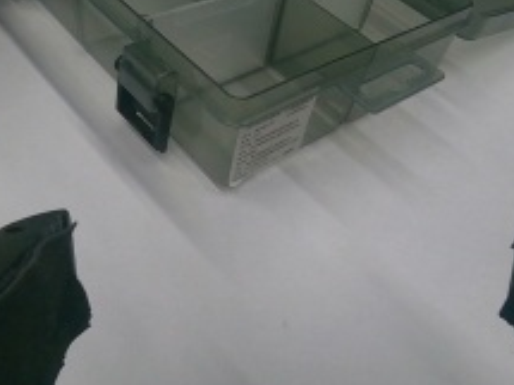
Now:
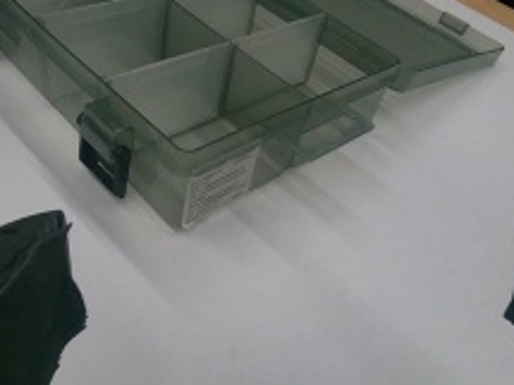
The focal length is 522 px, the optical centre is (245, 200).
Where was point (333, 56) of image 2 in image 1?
[392, 0]
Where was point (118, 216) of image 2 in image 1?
[159, 172]
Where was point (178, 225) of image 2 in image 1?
[224, 183]
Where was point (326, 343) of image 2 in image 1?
[386, 317]
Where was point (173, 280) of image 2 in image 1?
[218, 244]
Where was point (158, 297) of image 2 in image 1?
[203, 262]
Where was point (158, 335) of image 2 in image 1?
[203, 303]
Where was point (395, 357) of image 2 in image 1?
[463, 335]
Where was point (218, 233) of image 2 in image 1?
[267, 192]
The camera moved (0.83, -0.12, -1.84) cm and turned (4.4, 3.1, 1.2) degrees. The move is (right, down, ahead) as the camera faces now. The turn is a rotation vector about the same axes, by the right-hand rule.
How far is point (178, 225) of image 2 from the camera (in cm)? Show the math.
In image 1: (224, 183)
Lens distortion: small
With the camera's turn undone = (224, 183) rotated by (-4.4, -3.1, -1.2) degrees = (196, 224)
Shift in x = 196 - 178 = 18 px
Pixels from centre = 196 - 245 = -49 px
Depth = (focal length × move right - pixels from centre × move ahead) / shift = (522 × 0.83 - (-49) × (-1.84)) / 18 = (433.26 - 90.16) / 18 = 343.1 / 18 = 19.1 cm
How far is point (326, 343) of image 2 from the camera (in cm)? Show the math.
In image 1: (386, 317)
Lens distortion: small
With the camera's turn undone = (386, 317) rotated by (-4.4, -3.1, -1.2) degrees = (361, 355)
Shift in x = 361 - 326 = 35 px
Pixels from centre = 361 - 245 = 116 px
Depth = (focal length × move right - pixels from centre × move ahead) / shift = (522 × 0.83 - 116 × (-1.84)) / 35 = (433.26 - (-213.44)) / 35 = 646.7 / 35 = 18.5 cm
